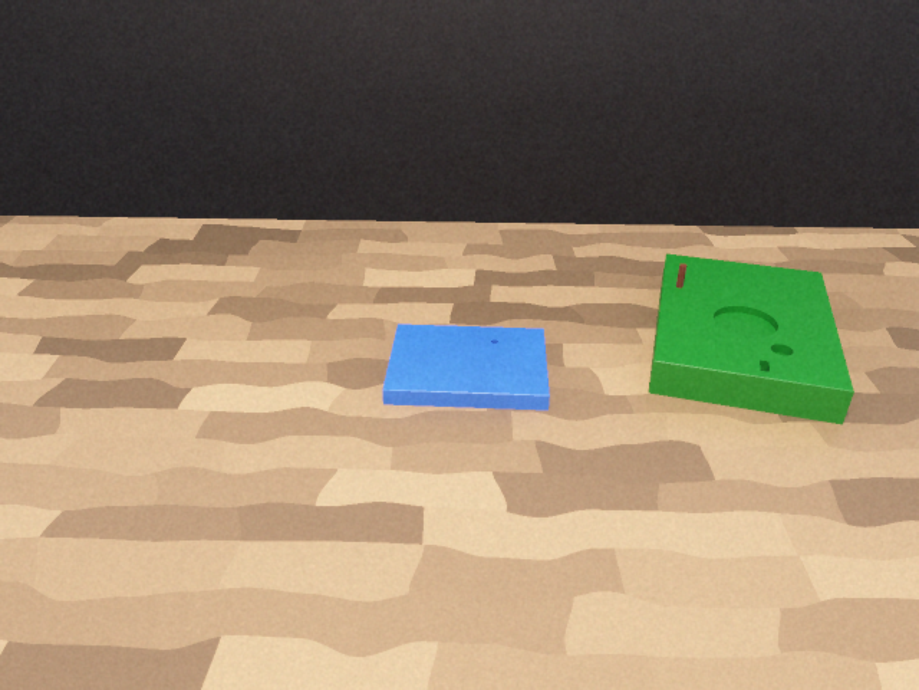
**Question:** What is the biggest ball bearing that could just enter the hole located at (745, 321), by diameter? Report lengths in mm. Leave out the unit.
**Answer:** 37

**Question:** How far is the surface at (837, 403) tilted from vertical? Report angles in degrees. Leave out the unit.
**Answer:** 0

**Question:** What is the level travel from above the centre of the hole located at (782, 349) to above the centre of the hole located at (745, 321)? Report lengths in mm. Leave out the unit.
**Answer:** 33

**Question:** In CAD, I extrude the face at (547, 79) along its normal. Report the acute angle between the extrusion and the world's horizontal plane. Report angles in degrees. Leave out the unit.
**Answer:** 0

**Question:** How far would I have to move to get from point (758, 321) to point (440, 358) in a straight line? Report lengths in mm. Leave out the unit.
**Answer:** 198

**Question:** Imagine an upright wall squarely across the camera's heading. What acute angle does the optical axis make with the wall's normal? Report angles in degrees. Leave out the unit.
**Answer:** 32

